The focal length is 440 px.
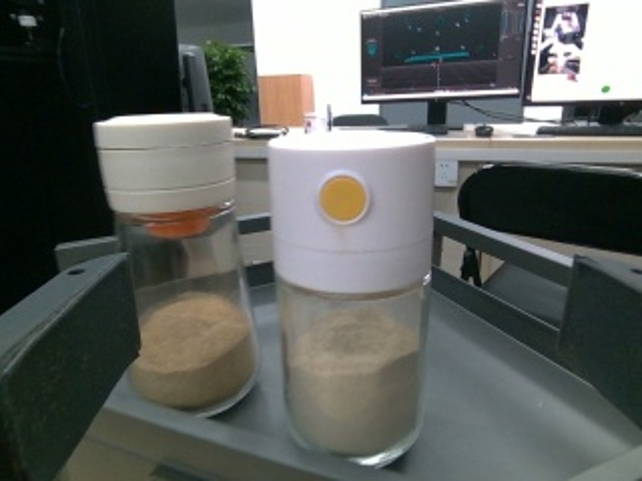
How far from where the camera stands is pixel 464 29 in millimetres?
1644

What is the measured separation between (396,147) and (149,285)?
0.420ft

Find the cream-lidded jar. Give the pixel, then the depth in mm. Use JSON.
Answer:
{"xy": [179, 261], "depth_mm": 200}

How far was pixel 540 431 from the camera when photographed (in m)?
0.218

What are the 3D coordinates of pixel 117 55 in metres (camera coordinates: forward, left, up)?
(1.401, 0.667, 0.607)

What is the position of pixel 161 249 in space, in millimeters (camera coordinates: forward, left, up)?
(198, 73, -4)

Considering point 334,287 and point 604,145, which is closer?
point 334,287

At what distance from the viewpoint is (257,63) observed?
3.887m

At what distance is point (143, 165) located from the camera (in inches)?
7.41

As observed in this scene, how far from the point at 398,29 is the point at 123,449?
1.829 m

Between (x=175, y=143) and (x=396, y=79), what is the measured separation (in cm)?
173.3

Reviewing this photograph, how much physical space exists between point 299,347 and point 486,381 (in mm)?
136

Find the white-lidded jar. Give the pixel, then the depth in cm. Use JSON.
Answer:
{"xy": [352, 291], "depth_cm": 15.8}

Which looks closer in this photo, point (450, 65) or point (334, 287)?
point (334, 287)

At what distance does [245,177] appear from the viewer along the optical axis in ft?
5.516

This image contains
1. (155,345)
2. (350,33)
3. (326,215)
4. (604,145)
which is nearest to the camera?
(326,215)

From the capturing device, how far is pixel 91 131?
4.734 ft

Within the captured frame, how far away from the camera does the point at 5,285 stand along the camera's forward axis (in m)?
1.362

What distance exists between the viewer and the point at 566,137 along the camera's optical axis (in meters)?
1.428
